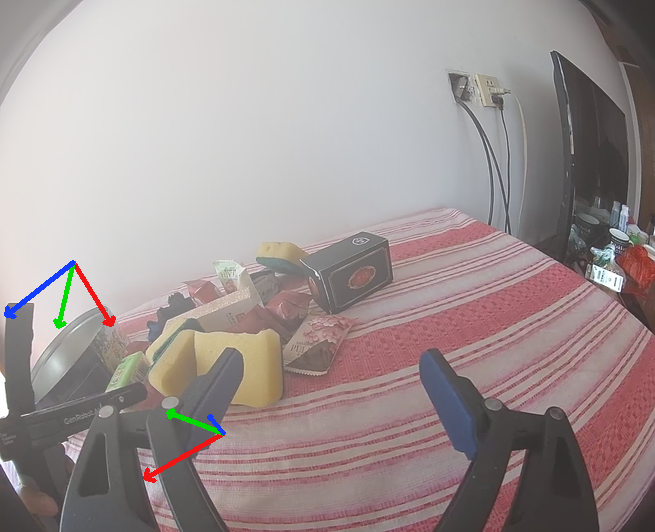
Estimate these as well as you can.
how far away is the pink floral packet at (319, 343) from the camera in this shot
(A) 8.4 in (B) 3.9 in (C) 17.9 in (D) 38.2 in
(A) 8.4 in
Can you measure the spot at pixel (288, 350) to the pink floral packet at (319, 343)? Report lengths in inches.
1.2 in
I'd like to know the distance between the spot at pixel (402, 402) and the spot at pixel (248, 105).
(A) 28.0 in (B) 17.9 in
(B) 17.9 in
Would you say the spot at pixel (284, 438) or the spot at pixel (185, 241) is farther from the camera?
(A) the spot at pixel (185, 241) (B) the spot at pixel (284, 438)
(A) the spot at pixel (185, 241)
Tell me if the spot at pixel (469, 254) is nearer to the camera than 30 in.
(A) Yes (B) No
(A) Yes
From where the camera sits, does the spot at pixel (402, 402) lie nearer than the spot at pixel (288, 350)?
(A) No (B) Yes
(B) Yes
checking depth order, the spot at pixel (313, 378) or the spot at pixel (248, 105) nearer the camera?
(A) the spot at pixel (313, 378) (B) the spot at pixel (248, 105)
(A) the spot at pixel (313, 378)
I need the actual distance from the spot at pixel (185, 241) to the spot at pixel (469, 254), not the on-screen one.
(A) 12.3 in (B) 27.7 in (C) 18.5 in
(C) 18.5 in
